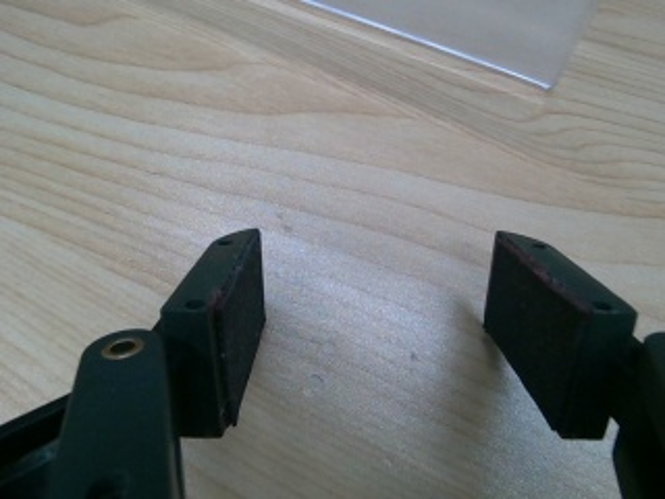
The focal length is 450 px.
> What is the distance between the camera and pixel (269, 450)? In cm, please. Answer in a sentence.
I'd say 10 centimetres.
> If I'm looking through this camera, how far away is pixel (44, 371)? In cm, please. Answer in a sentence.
I'd estimate 11 centimetres.
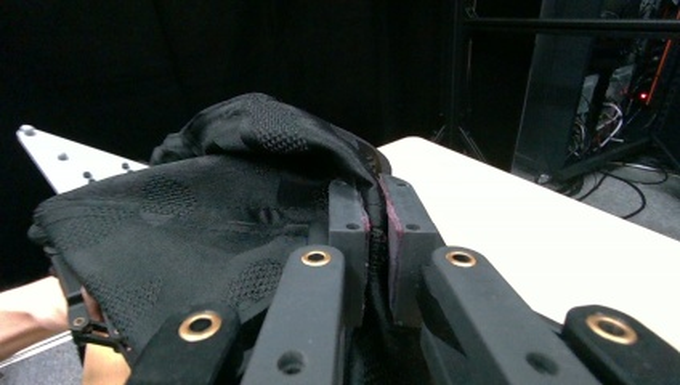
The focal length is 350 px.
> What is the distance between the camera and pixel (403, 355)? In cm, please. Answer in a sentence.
I'd say 9 centimetres.
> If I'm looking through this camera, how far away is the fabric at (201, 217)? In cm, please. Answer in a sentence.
I'd estimate 11 centimetres.
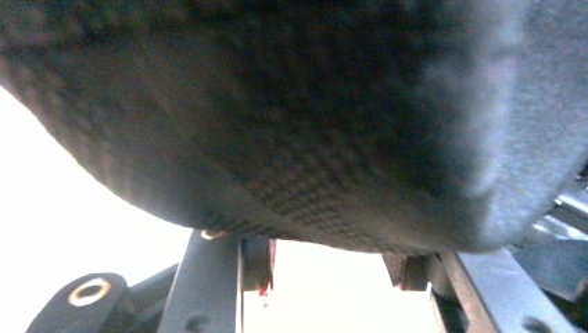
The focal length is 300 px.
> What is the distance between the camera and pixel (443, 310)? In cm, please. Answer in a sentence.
I'd say 6 centimetres.
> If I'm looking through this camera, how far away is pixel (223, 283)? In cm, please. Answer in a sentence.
I'd estimate 6 centimetres.
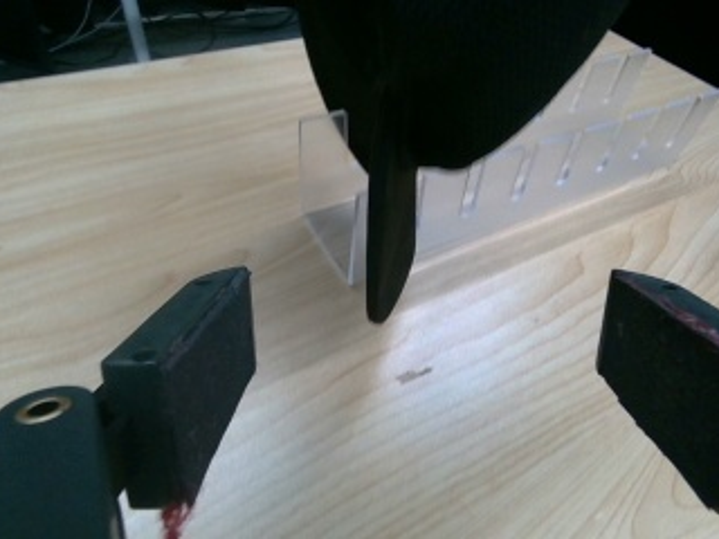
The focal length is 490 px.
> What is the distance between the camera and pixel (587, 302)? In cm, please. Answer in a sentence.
I'd say 30 centimetres.
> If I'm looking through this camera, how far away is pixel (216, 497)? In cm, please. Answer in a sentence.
I'd estimate 22 centimetres.
